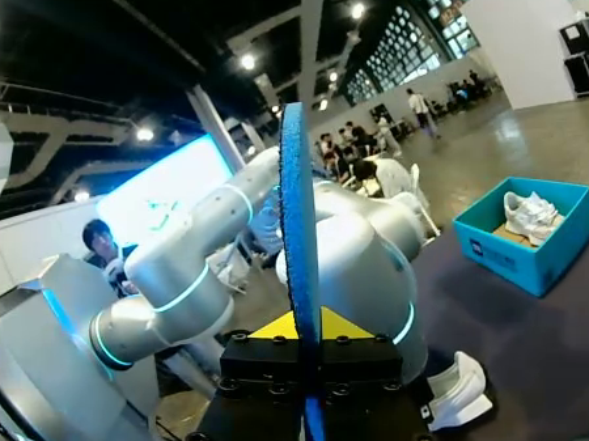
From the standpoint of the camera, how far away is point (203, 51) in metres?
4.964

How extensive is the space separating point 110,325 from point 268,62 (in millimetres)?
7247

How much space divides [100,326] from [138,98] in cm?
634.5

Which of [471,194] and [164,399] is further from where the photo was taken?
[471,194]

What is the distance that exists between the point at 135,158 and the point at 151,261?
6.659 metres

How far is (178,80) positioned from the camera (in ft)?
17.508

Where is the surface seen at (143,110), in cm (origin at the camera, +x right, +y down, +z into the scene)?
(-364.7, -254.7, 547.6)

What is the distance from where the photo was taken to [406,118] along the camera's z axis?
21.292 ft

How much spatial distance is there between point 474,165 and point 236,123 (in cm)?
561.7

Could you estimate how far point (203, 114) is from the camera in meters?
6.006

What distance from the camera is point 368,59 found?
6.566m

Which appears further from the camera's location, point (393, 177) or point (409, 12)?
point (409, 12)

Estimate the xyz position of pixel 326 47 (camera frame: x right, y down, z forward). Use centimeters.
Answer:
(82.7, -479.6, 654.8)

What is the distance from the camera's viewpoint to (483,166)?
9.942 ft

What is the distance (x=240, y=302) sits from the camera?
4074 millimetres

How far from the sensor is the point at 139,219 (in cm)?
175.3

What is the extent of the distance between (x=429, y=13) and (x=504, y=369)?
8234 millimetres

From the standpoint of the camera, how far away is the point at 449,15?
4613 millimetres

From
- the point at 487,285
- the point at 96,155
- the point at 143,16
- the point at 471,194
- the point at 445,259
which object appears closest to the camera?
the point at 487,285

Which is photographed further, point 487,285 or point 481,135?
point 481,135

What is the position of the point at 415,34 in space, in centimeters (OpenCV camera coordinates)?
(320.2, -501.6, 566.9)

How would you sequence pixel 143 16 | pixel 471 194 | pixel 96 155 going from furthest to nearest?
pixel 96 155
pixel 143 16
pixel 471 194

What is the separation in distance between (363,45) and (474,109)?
356.3cm
